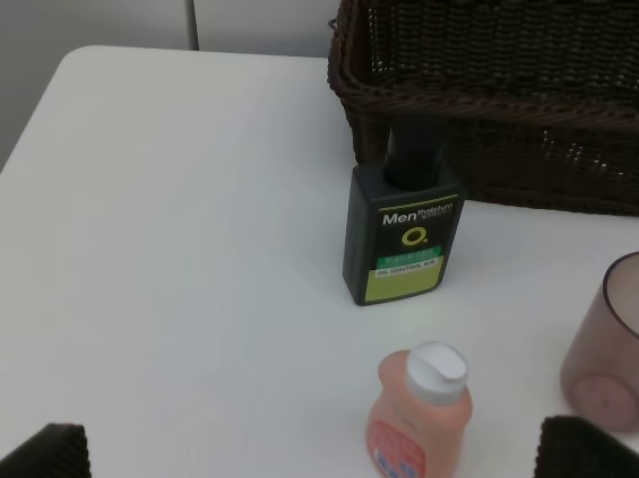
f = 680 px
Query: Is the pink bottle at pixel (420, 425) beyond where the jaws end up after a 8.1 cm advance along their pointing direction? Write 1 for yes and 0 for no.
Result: 1
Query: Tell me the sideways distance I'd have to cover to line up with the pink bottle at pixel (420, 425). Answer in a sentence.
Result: The lateral offset of the pink bottle at pixel (420, 425) from the gripper fingertips is 0.06 m right.
